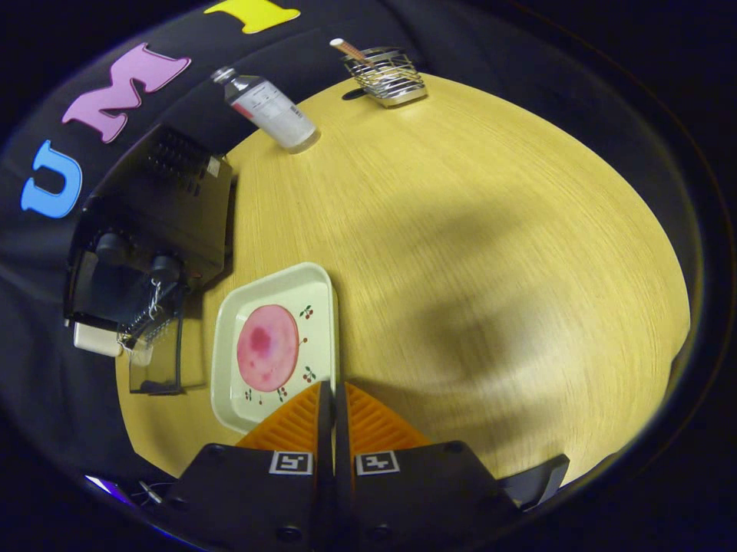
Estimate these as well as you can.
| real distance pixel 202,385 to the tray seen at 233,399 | 76 mm |
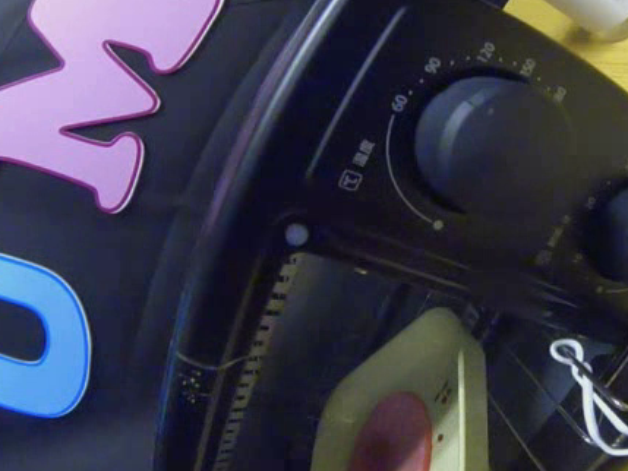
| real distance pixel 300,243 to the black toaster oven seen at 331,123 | 30 mm |
